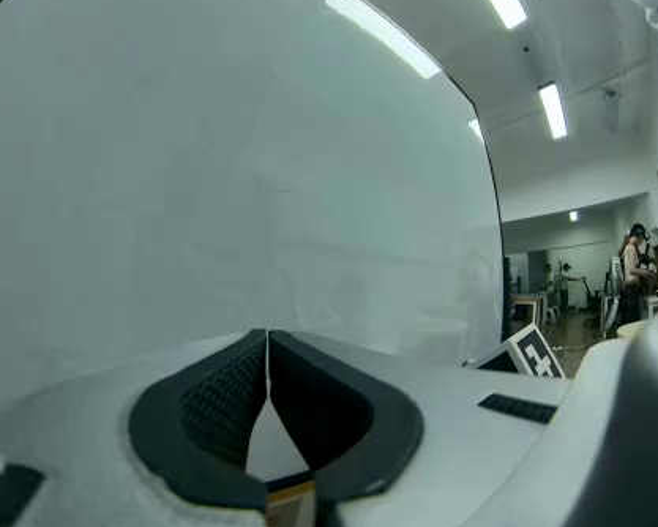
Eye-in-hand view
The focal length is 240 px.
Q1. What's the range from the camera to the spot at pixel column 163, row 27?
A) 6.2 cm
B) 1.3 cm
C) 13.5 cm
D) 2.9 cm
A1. C)

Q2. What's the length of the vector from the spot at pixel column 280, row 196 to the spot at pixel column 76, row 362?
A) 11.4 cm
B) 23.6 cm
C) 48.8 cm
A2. B)

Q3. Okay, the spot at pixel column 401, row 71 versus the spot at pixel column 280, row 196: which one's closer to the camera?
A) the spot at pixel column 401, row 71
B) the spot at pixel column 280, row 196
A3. B)

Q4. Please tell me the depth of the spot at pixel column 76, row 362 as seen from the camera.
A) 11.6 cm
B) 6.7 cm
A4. A)

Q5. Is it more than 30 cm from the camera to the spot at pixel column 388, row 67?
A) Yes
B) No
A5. A)

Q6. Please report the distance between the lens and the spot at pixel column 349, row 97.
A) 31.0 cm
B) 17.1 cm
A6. A)

